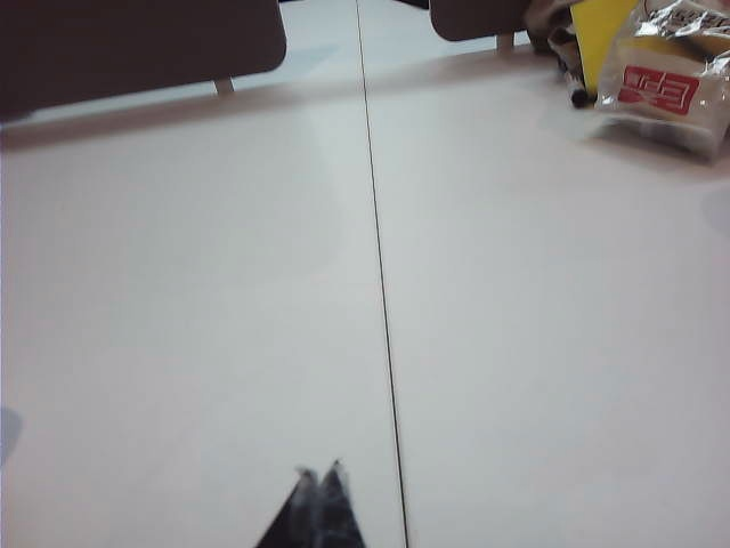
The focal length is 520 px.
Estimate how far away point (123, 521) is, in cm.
23.0
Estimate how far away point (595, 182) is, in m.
0.406
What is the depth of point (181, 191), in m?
0.503
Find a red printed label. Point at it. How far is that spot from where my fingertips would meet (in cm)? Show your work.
Where the fingertips would meet: at (323, 474), depth ≈ 9.6 cm
Red printed label: at (670, 91), depth ≈ 40.4 cm
Ahead = object depth − fingertip depth = 40.4 − 9.6 = 30.8 cm
Right of the fingertips ≈ 24.1 cm
Down from the fingertips ≈ -17.7 cm
Distance = √(ahead² + right² + down²) = √(30.8² + 24.1² + (-17.7)²) = 42.9 cm
